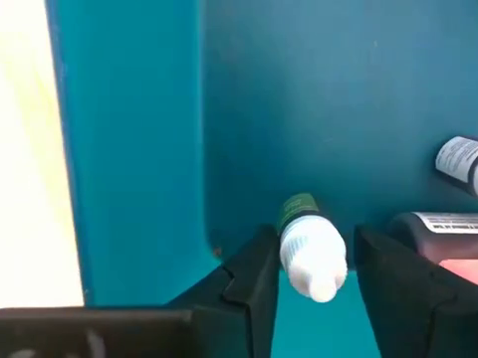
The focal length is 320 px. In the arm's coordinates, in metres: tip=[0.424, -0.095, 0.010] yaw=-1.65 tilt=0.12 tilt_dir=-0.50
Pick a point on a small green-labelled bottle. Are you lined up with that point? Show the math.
Small green-labelled bottle: at (309, 248)
Where the gripper would land: (316, 235)
Gap right in the image ≈ -0.006 m
Gap up in the image ≈ 0.008 m (as if seen from straight overhead; perspective puts the point's pixel below the landing spot)
Image right, in the arm's axes = (cos(yaw), sin(yaw)) = (cos(-1.65), sin(-1.65)) = (-0.079, -0.997)
Image up, in the arm's axes = (-sin(yaw), cos(yaw)) = (0.997, -0.079)
Move = gap right * image right + gap up * image up = -0.006 * (-0.079, -0.997) + 0.008 * (0.997, -0.079) = (0.008, 0.005) m
Target = tip + move = (0.424, -0.095) + (0.008, 0.005) = (0.432, -0.090) m
Length of the move = sqrt(0.008^2 + 0.005^2) = 0.009 m
Lined up (within 0.02 m)? 0.009 < 0.02, so yes
